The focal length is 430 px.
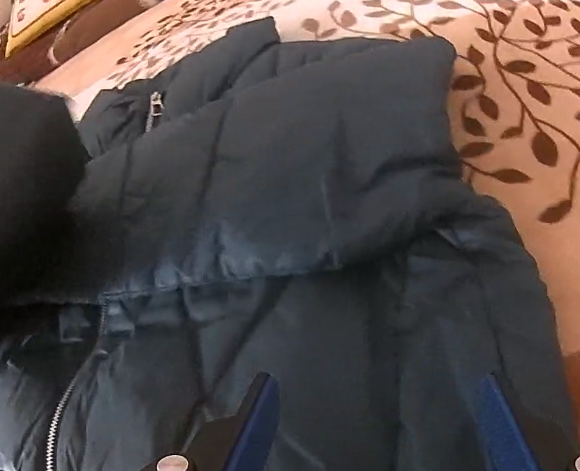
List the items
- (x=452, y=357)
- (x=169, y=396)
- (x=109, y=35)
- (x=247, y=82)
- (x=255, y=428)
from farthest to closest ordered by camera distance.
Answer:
(x=109, y=35), (x=247, y=82), (x=169, y=396), (x=452, y=357), (x=255, y=428)

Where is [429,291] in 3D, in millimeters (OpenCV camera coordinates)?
(64, 26, 192)

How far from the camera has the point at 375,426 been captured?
16.1cm

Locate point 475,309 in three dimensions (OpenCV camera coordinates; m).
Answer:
(0.081, 0.032, 0.175)

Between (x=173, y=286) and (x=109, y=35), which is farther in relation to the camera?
(x=109, y=35)

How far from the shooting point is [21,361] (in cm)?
27.8

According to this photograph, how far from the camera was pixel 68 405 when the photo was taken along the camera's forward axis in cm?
23.0

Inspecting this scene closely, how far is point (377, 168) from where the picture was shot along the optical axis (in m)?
0.222

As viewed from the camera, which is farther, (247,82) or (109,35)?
(109,35)

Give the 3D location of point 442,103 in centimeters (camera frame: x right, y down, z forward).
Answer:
(8.4, -7.8, 22.9)

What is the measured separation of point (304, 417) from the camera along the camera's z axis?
171 millimetres

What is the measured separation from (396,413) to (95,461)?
16.3 centimetres

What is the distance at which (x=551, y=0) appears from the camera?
12.79 inches

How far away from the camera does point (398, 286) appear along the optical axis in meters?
0.201

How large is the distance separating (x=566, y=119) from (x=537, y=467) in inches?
9.94

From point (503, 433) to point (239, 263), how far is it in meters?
0.170

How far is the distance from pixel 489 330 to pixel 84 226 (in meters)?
0.301

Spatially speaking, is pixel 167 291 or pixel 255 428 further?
pixel 167 291

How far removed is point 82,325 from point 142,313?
2.80 inches

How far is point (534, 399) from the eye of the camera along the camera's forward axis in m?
0.137

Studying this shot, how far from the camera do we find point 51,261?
0.316m

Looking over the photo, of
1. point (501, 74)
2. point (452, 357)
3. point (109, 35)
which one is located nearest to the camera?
point (452, 357)

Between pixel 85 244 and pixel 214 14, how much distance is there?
1.492ft
